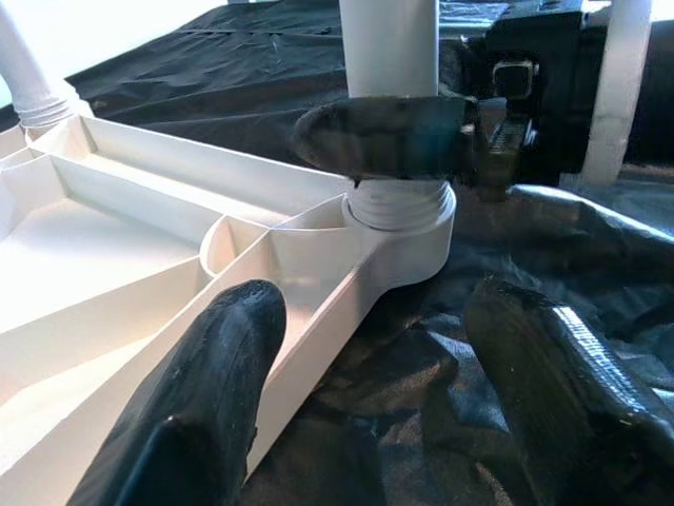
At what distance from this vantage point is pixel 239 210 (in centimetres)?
27.7

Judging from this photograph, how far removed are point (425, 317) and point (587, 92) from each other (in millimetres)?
111

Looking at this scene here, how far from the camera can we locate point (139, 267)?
0.24 m

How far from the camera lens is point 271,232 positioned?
20.0 cm

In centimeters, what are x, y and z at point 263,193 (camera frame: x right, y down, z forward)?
(-4.8, -3.7, 26.6)

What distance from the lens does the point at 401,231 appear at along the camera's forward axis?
0.20 m

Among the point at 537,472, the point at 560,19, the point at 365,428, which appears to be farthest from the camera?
the point at 365,428

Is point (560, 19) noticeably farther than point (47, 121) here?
No

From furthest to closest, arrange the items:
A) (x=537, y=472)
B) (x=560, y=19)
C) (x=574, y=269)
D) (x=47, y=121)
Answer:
(x=47, y=121) > (x=574, y=269) > (x=560, y=19) > (x=537, y=472)

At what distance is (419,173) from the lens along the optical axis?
155 mm

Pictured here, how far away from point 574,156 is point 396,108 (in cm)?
6.1

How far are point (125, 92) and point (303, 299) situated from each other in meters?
0.40

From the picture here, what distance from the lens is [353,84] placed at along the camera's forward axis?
0.17 m

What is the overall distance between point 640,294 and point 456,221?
9.4 centimetres

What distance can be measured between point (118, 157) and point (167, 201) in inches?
4.89

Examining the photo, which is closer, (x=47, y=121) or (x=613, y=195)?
(x=613, y=195)

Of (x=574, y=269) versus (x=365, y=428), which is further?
(x=574, y=269)

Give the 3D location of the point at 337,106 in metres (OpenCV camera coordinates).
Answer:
(-0.001, -0.053, 0.156)

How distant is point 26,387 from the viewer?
180 mm

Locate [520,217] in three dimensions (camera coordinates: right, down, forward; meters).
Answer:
(0.099, -0.020, 0.239)

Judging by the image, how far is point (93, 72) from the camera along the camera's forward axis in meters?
0.55

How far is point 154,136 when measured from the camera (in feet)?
1.01

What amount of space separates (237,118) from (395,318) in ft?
0.84
